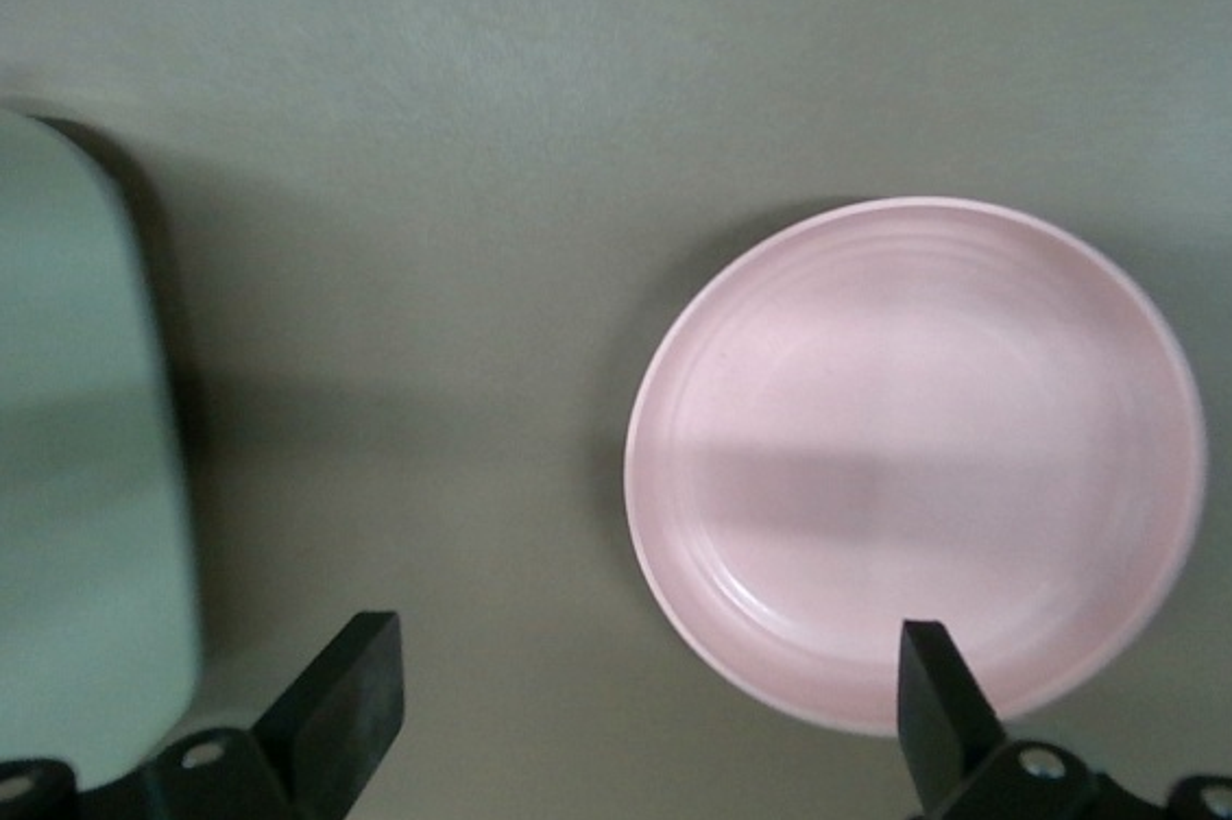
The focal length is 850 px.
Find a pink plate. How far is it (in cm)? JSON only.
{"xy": [916, 456], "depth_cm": 31.7}
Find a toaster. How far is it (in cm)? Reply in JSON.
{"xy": [88, 467], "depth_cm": 26.9}
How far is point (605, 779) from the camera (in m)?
0.355
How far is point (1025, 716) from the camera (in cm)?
34.2
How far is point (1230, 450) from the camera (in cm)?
31.3
